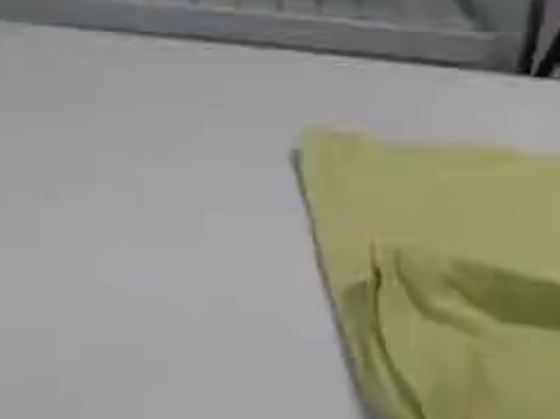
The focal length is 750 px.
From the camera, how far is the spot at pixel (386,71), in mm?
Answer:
607 millimeters.
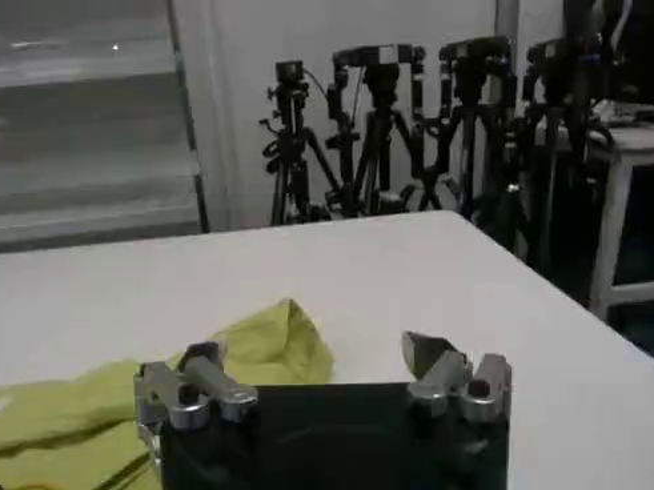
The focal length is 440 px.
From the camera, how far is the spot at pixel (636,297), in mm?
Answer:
1450 millimeters.
